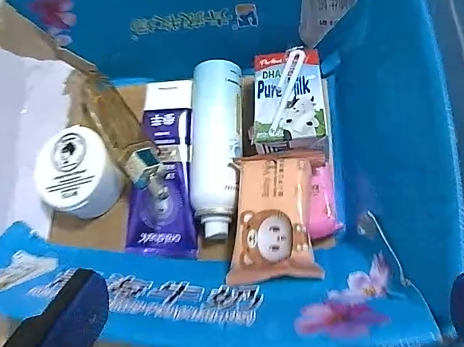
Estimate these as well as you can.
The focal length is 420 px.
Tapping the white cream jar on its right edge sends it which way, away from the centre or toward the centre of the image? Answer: Away from the centre.
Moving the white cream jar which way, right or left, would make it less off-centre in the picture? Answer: Right.
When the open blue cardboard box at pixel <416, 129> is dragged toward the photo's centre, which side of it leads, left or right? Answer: Left.
